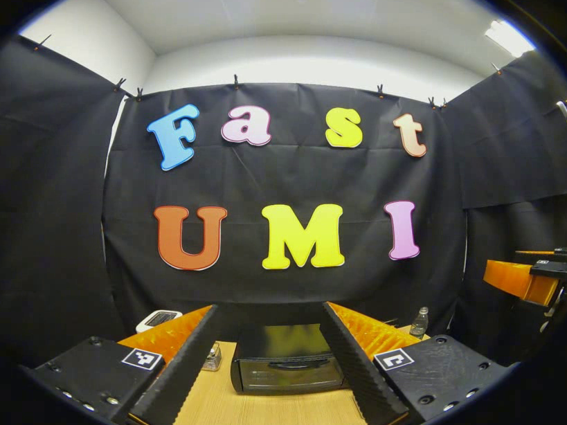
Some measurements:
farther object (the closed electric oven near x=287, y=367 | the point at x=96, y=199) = point at x=96, y=199
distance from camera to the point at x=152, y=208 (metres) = 0.82
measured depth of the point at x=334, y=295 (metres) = 0.81
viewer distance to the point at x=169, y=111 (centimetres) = 89
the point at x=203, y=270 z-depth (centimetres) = 80
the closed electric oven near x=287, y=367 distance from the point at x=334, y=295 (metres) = 0.49
